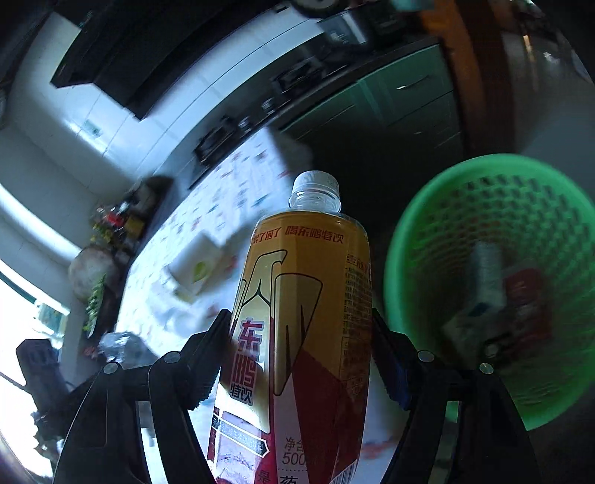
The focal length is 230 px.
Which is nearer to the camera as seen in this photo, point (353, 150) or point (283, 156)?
point (283, 156)

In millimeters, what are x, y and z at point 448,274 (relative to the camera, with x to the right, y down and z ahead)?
(234, 31, 297)

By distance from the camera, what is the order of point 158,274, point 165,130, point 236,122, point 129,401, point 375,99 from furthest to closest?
point 165,130
point 236,122
point 375,99
point 158,274
point 129,401

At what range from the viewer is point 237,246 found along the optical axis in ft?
1.116

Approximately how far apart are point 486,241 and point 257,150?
497mm

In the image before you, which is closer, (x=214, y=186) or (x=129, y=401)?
(x=129, y=401)

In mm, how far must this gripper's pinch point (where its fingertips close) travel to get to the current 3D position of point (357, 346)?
51

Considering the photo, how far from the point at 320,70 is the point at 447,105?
526 millimetres

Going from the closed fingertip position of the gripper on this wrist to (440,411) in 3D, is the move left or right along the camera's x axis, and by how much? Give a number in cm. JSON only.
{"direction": "right", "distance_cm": 4.1}

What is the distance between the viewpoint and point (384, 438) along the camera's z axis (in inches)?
4.60

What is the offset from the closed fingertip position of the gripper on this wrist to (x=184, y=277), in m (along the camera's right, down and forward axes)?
(-0.160, -0.003, 0.169)

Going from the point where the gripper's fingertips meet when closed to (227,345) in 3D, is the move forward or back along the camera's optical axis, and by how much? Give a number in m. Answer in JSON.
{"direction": "back", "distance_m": 0.036}

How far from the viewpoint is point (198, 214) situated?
0.517 m

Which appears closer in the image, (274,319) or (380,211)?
(274,319)

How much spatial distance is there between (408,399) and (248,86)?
122.9cm

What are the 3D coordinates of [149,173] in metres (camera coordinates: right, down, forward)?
(-0.845, -0.463, 1.066)

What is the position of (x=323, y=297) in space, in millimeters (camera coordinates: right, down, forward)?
(10, 16, 84)

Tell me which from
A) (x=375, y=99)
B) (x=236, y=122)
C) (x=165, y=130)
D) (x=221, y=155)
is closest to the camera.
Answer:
(x=375, y=99)

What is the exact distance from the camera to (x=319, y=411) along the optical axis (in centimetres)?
6.6

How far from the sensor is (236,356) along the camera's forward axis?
0.082 m

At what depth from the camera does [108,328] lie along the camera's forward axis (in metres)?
0.704

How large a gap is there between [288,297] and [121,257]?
122.4 centimetres

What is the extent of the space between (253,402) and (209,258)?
27.1cm

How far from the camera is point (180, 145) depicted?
3.319ft

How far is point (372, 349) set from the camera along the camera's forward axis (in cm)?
9.8

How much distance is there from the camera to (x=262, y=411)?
0.066 metres

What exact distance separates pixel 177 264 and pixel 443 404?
0.336m
